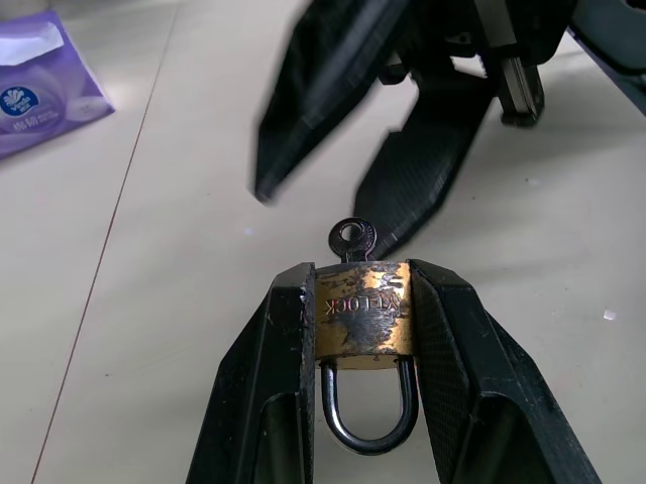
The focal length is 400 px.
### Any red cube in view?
no

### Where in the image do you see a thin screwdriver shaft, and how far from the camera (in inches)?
no thin screwdriver shaft in this image

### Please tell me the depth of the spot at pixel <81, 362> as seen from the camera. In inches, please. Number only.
8.2

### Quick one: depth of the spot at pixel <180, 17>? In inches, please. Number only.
17.8

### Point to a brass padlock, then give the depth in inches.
<362, 321>, 3.4 in

